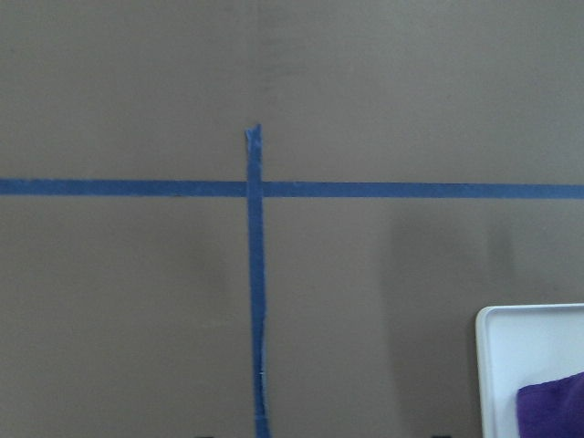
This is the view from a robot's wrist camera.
### which is deeper the spot at pixel x=234, y=316 or the spot at pixel x=549, y=151
A) the spot at pixel x=549, y=151 B) the spot at pixel x=234, y=316
A) the spot at pixel x=549, y=151

### Tell me the distance between the camera and the spot at pixel x=288, y=151.
A) 48 inches B) 103 inches C) 11 inches D) 23 inches
C) 11 inches

### Estimate, in the real 3D scene, the distance from the spot at pixel x=549, y=151 to the spot at pixel x=234, y=316.
A) 10 inches B) 4 inches
A) 10 inches

### Give the depth of the spot at pixel x=157, y=282 relative to the camera.
A) 14 inches B) 5 inches C) 7 inches D) 10 inches
D) 10 inches

### Checking: how far is the spot at pixel x=370, y=185 from my camera right now?
A) 11 inches B) 7 inches
A) 11 inches

### Camera distance of the spot at pixel x=72, y=282?
A) 31 inches B) 10 inches C) 5 inches D) 17 inches
B) 10 inches

### Camera distance of the spot at pixel x=296, y=359?
A) 16 inches B) 10 inches
B) 10 inches

